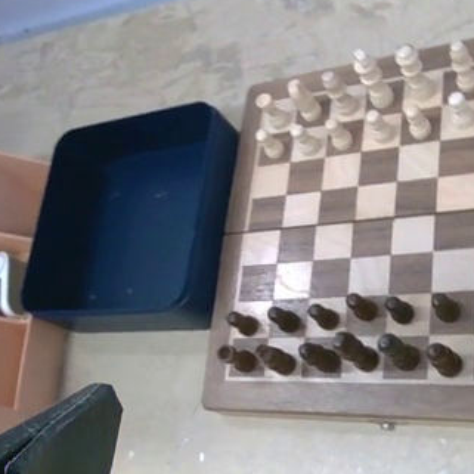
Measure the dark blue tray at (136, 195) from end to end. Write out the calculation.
Physical span ≈ 19.7 cm
Endpoints: (112, 330), (146, 114)
Span in pixels = √((146 − 112)² + (330 − 114)²) = 219 px
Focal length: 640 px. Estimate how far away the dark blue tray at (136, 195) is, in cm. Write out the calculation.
Distance = focal length × physical span / span in pixels = 640 × 19.7 / 219 = 57.6 cm
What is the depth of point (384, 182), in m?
0.476
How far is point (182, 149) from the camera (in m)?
0.608
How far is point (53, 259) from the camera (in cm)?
59.1
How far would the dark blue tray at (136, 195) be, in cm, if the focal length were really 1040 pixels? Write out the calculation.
Distance = focal length × physical span / span in pixels = 1040 × 19.7 / 219 = 93.6 cm
